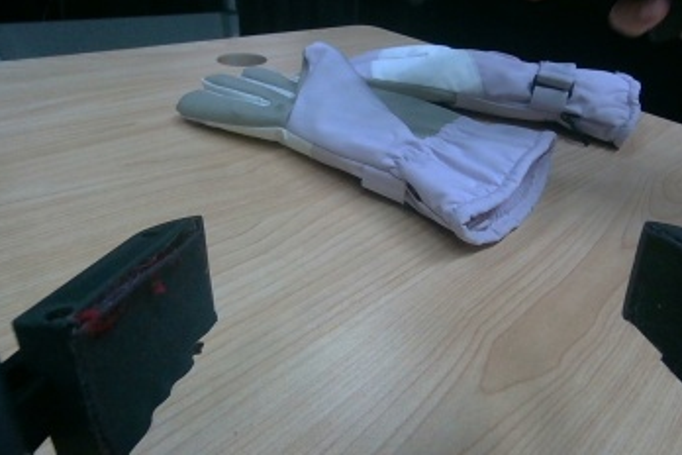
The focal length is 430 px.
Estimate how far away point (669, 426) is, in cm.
14.4
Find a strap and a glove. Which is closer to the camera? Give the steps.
Strap: at (555, 75), depth ≈ 32.9 cm
Glove: at (457, 165), depth ≈ 22.4 cm
Comparison: 22.4 < 32.9
Closer to the camera: glove
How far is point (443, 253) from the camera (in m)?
0.209
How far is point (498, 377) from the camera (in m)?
0.154
